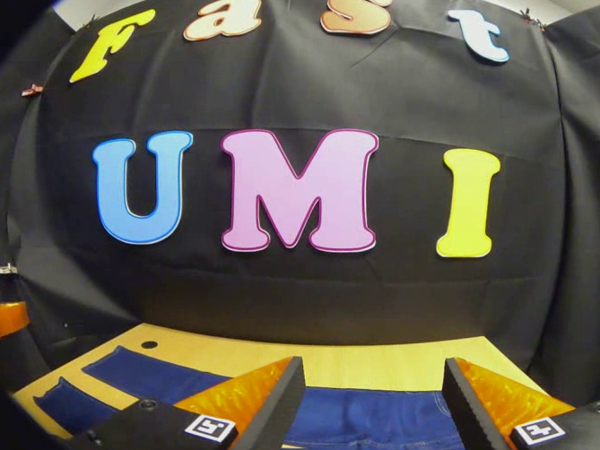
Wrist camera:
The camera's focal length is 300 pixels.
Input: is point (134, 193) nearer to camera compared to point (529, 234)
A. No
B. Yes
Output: A
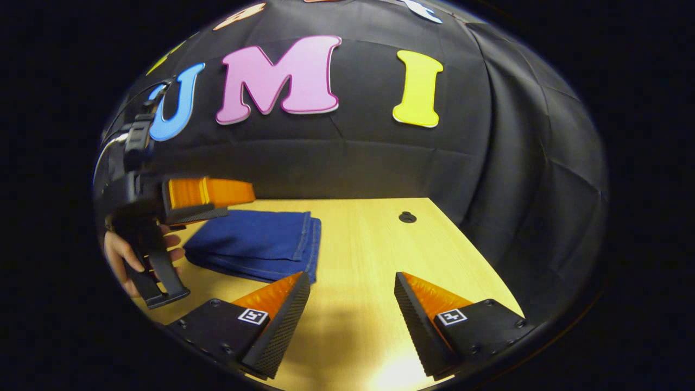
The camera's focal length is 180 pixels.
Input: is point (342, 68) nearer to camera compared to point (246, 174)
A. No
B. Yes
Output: B
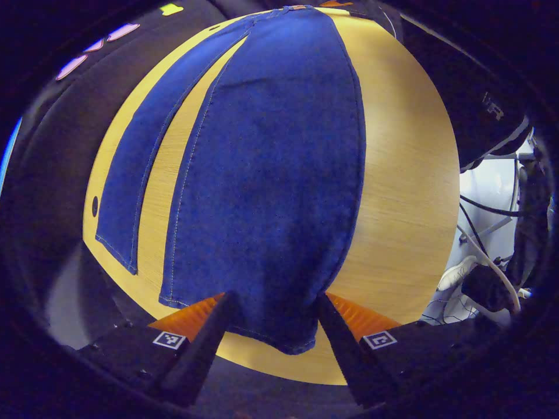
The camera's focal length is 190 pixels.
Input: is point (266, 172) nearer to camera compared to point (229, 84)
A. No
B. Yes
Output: B
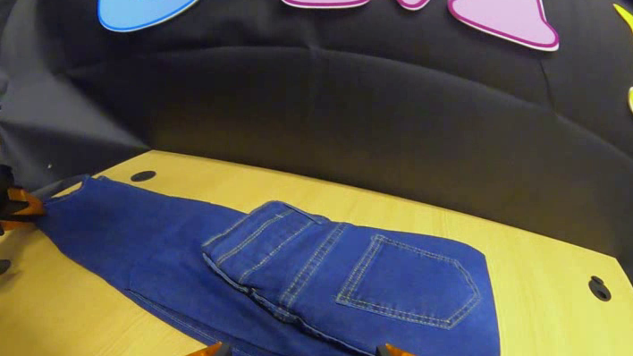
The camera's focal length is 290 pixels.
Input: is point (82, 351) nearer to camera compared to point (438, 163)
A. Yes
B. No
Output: A
